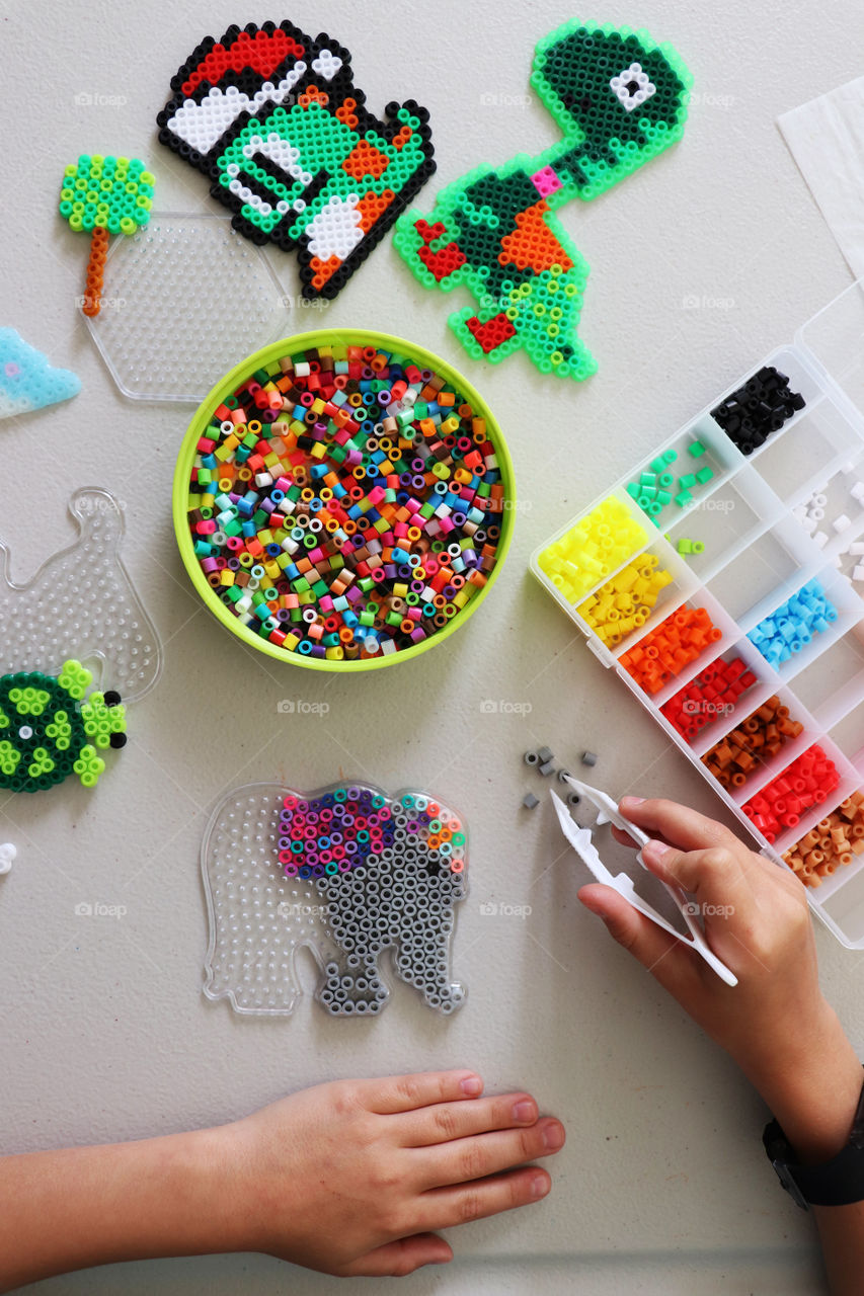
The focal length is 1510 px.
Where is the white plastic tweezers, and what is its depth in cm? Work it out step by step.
Location: (624, 879)
Opposite edges: (554, 794), (730, 982)
Apparent size = sqrt((730 - 554)^2 + (982 - 794)^2) = 258 px
Actual size: about 9.5 cm
Depth = focal length * actual size / apparent size = 1510 * 9.5 / 258 = 55.6 cm
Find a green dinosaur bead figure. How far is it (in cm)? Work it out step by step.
Location: (527, 194)
Opposite edges: (465, 347), (641, 33)
Apparent size = sqrt((641 - 465)^2 + (347 - 33)^2) = 360 px
Actual size: about 13.7 cm
Depth = focal length * actual size / apparent size = 1510 * 13.7 / 360 = 57.5 cm
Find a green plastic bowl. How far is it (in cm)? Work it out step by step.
Location: (230, 388)
Opposite edges: (240, 637), (416, 346)
Apparent size = sqrt((416 - 240)^2 + (637 - 346)^2) = 340 px
Actual size: about 12.2 cm
Depth = focal length * actual size / apparent size = 1510 * 12.2 / 340 = 54.2 cm
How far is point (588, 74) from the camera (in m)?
0.575
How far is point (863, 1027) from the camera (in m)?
0.577
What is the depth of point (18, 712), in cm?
55.6
